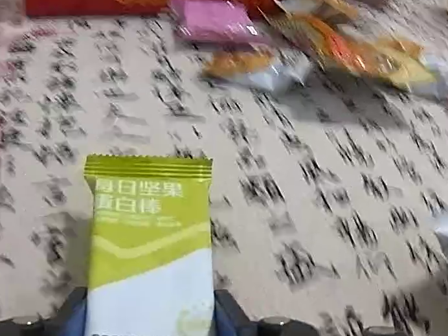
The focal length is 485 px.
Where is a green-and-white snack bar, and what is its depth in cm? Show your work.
Location: (147, 281)
Edges: (87, 292), (213, 296)
Size in the image = sqrt((213 - 87)^2 + (296 - 292)^2) = 126 px
Physical size ≈ 3.8 cm
Depth = focal length * physical size / size in the image = 485 * 3.8 / 126 = 14.6 cm
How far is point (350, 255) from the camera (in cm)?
21.0
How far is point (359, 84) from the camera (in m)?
0.363
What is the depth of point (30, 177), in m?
0.241
